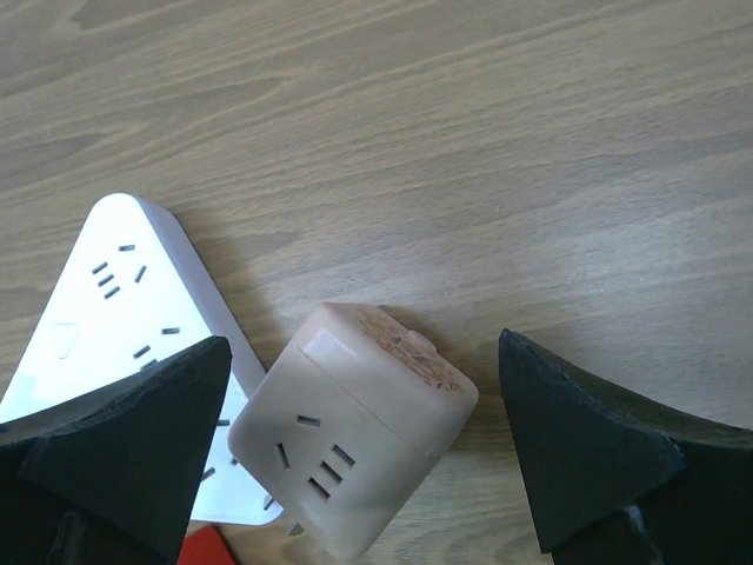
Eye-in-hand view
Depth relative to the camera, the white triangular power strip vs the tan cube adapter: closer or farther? farther
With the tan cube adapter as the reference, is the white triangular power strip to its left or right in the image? left
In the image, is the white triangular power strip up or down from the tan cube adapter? up
